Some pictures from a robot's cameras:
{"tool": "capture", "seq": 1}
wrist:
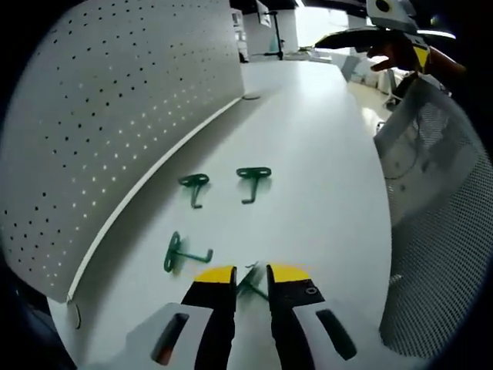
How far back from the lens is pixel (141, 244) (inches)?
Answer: 6.7 inches
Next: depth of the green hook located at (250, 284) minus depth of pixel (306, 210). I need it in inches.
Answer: -1.8 inches
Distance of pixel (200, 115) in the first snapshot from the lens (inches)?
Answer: 13.2 inches
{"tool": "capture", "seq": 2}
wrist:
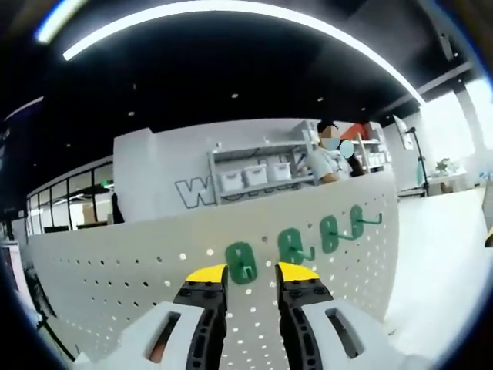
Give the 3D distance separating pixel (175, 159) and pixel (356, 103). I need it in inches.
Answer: 153.7 inches
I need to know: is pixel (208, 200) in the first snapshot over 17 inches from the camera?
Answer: no
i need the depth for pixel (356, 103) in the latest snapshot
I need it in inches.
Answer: 106.5 inches
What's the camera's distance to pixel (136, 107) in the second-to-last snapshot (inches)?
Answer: 7.5 inches
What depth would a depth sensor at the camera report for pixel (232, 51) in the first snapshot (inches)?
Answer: 13.4 inches
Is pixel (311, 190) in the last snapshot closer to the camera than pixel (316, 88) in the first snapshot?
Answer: yes
